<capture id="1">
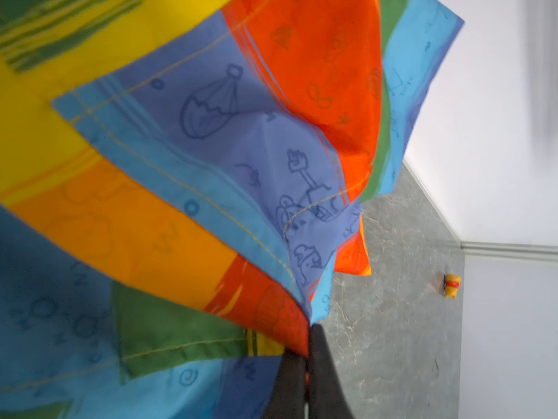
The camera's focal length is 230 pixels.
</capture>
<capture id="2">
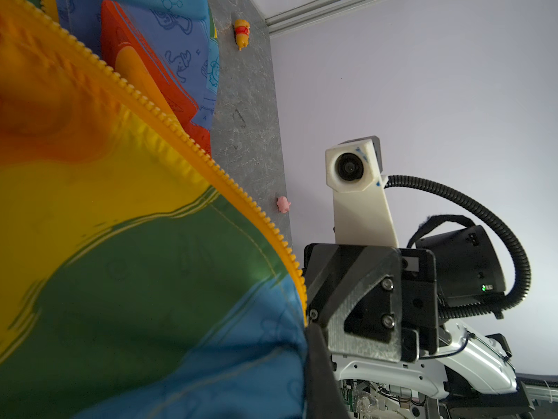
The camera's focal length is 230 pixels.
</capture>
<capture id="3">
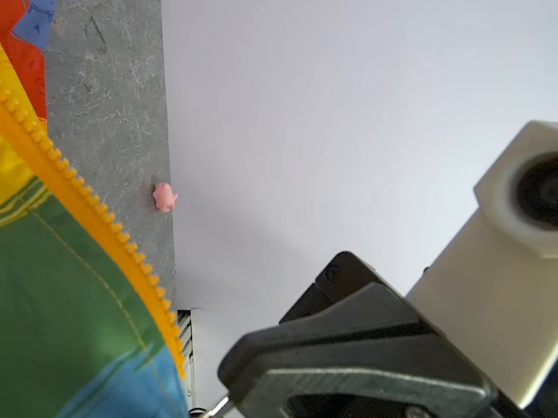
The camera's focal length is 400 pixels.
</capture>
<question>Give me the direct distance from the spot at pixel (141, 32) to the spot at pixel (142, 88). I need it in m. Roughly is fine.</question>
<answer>About 0.07 m.</answer>
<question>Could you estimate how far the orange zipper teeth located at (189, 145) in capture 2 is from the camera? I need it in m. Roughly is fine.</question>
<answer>About 0.09 m.</answer>
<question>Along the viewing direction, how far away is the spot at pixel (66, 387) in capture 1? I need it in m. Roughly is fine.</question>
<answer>About 0.09 m.</answer>
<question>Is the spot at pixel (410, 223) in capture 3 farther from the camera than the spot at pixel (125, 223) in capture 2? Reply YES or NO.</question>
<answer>YES.</answer>
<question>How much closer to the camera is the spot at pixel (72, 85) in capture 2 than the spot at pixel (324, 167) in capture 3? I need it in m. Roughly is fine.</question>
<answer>0.63 m.</answer>
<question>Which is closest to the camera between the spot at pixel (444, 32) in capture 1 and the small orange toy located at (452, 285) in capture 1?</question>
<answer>The spot at pixel (444, 32) in capture 1.</answer>
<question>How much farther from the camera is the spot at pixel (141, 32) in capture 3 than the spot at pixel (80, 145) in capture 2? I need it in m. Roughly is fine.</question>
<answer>0.46 m.</answer>
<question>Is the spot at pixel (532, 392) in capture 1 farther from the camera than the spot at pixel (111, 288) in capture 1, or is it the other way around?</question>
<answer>The spot at pixel (532, 392) in capture 1.</answer>
